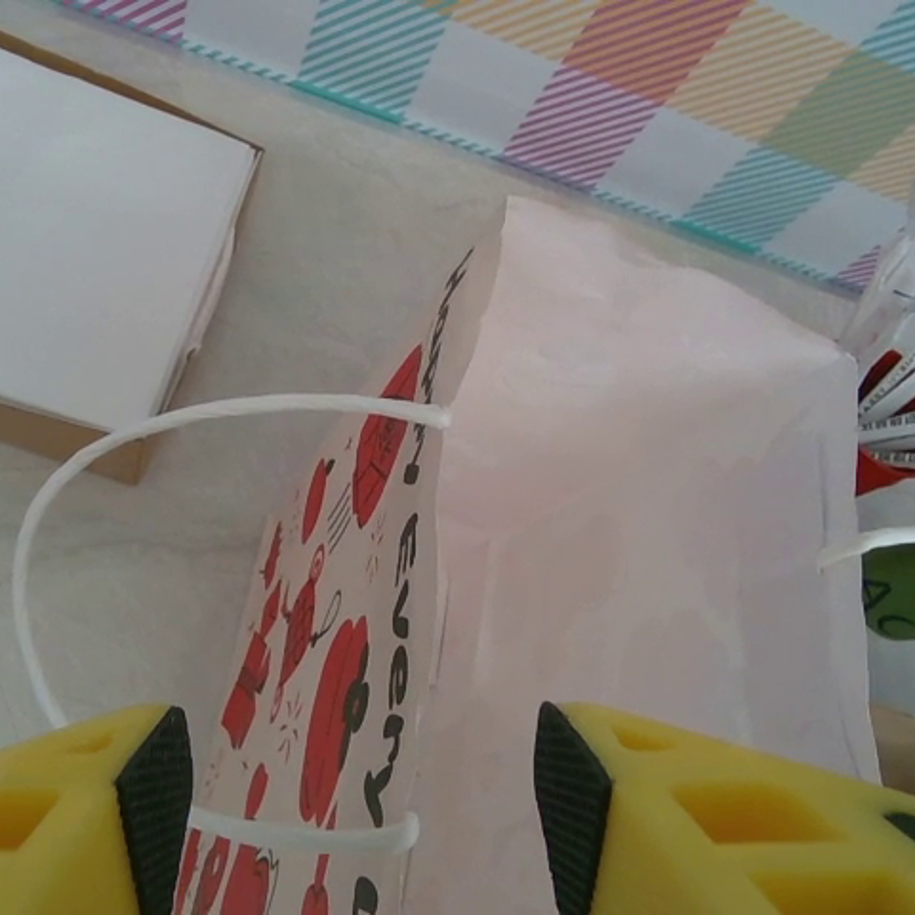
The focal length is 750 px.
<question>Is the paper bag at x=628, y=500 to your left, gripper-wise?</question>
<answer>no</answer>
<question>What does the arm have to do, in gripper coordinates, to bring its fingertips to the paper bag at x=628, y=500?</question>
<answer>right 10.1 cm, down 6.3 cm and forward 17.5 cm</answer>
